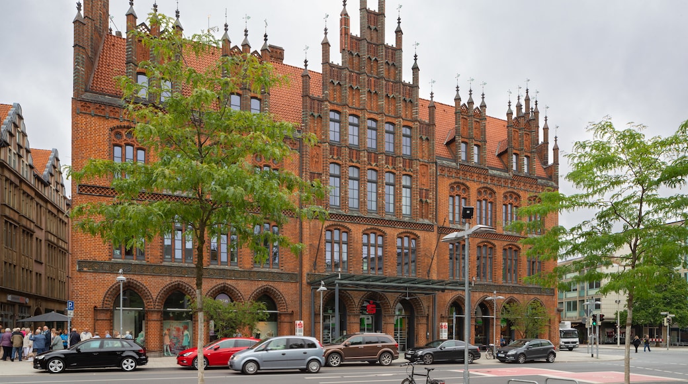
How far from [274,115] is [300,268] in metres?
24.5

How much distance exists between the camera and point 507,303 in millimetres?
49438

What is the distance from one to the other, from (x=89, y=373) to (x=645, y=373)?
927 inches

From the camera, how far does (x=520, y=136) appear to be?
5134 centimetres

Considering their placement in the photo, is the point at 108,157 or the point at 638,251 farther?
the point at 108,157

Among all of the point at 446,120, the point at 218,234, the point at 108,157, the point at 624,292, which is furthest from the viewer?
the point at 446,120

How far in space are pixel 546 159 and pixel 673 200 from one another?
122 feet

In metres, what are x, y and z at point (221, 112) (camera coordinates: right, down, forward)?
(-2.69, -1.74, 15.17)

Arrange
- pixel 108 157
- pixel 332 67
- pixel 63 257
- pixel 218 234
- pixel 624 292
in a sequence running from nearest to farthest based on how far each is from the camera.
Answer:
pixel 218 234 → pixel 624 292 → pixel 108 157 → pixel 332 67 → pixel 63 257

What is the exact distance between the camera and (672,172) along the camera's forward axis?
17.2 meters

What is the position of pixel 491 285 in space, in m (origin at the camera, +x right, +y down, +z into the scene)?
(10.32, 6.56, 48.22)

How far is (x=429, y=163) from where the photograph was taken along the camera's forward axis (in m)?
45.9

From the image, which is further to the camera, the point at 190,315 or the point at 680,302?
the point at 680,302

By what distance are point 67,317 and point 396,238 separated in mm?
19972

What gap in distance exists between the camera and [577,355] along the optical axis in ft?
149

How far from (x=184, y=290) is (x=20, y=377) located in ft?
43.7

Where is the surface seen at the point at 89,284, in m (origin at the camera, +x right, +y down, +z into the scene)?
(-12.47, 4.52, 33.72)

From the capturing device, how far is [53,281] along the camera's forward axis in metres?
62.8

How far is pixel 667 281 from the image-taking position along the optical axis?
18094 mm

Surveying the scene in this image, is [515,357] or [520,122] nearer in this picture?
[515,357]

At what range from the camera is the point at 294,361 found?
27.5m

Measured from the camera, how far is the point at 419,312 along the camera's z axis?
44.4 meters

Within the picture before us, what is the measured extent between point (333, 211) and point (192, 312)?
34.3 feet
